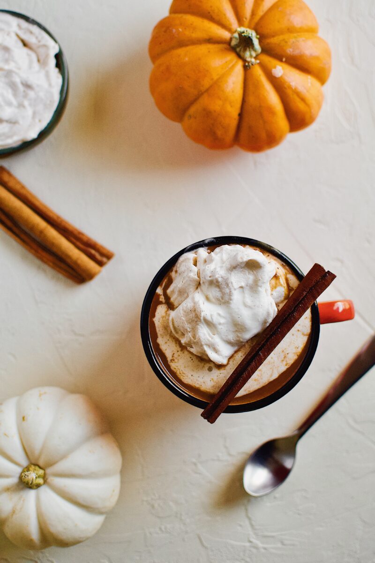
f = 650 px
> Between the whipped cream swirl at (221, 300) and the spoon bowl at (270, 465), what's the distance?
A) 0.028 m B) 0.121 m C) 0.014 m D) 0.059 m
B) 0.121 m
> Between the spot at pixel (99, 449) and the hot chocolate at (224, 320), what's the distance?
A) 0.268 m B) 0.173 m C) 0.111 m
C) 0.111 m
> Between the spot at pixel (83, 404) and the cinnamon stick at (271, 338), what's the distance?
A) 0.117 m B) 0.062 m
A) 0.117 m
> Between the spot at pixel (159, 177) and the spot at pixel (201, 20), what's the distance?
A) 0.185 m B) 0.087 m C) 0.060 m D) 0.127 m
B) 0.087 m
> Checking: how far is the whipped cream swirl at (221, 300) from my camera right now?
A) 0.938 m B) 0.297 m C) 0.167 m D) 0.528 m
B) 0.297 m
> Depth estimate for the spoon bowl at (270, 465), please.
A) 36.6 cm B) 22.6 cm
A) 36.6 cm
